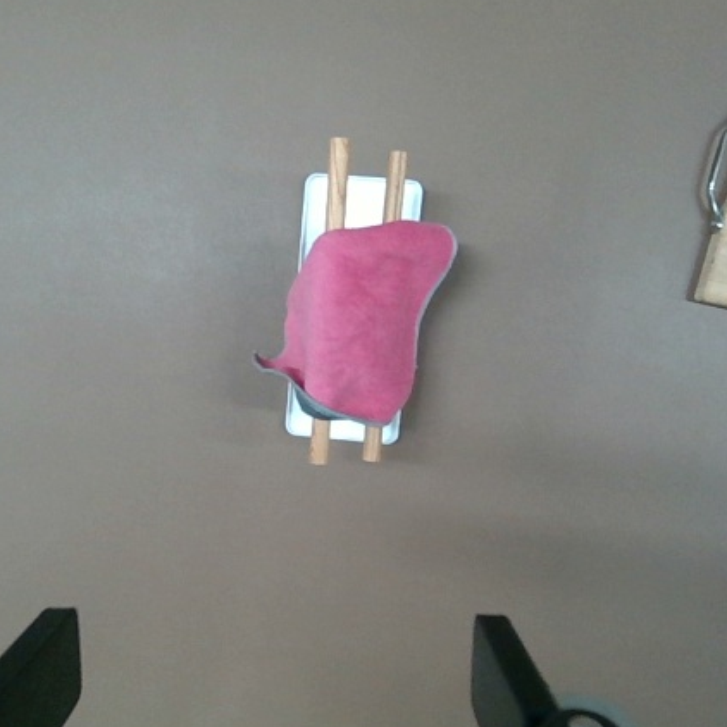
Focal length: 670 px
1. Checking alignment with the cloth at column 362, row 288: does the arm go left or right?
Right, no doubt.
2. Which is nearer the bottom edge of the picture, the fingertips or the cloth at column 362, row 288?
The fingertips are closer to the bottom edge than the cloth at column 362, row 288.
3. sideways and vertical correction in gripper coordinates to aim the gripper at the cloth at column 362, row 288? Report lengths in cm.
Move 4.1 centimeters right and 11.4 centimeters up.
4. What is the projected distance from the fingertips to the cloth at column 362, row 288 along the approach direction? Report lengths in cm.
The cloth at column 362, row 288 is 34.5 centimeters ahead.
